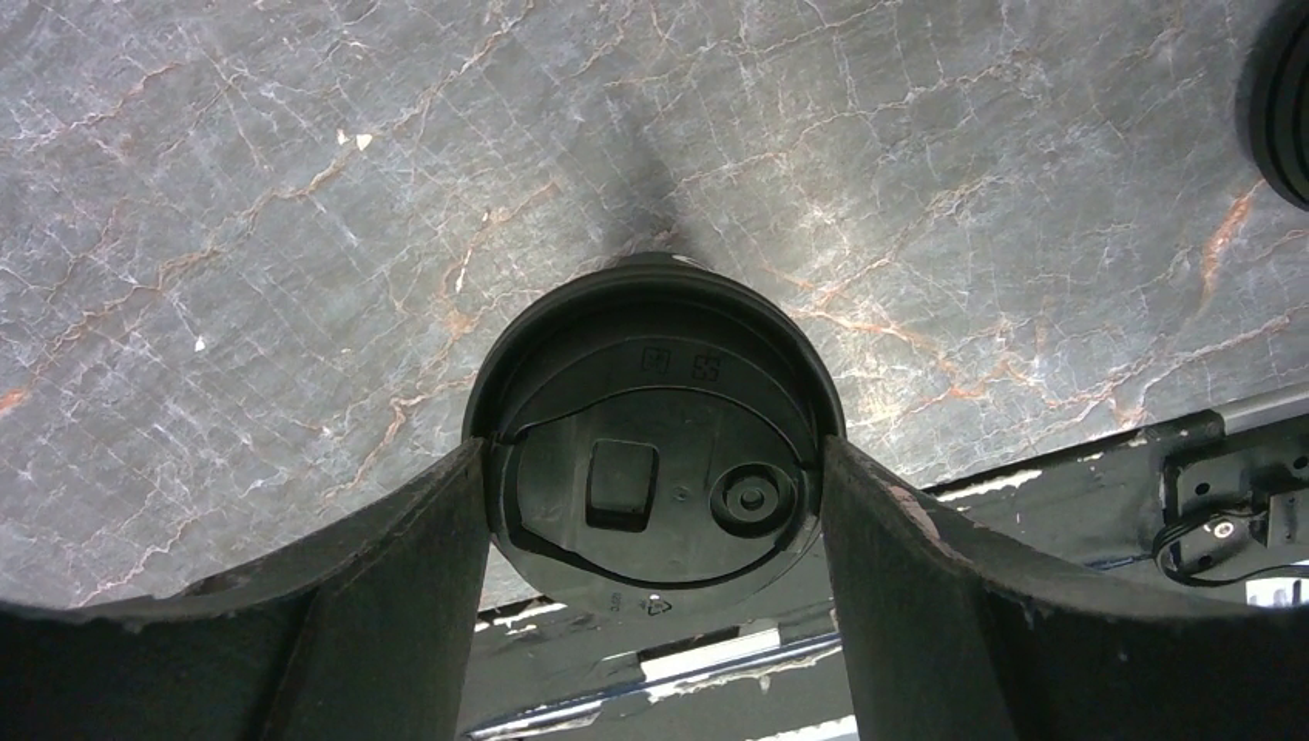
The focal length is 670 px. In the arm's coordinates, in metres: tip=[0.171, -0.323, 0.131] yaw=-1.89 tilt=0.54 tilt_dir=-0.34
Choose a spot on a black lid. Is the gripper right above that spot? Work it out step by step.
Black lid: pixel (656, 405)
Going straight down, the gripper lands at: (656, 455)
Offset right in the picture ≈ 0.001 m
Offset up in the picture ≈ 0.016 m
Picture right, in the arm's axes = (cos(yaw), sin(yaw)) = (cos(-1.89), sin(-1.89)) = (-0.314, -0.949)
Picture up, in the arm's axes = (-sin(yaw), cos(yaw)) = (0.949, -0.314)
Move = offset right × picture right + offset up × picture up = 0.001 × (-0.314, -0.949) + 0.016 × (0.949, -0.314) = (0.015, -0.006) m
Target = tip + move = (0.171, -0.323) + (0.015, -0.006) = (0.186, -0.329) m
Length of the move = √(0.015² + (-0.006)²) = 0.016 m
Lined up (within 0.02 m)? 0.016 < 0.02, so yes
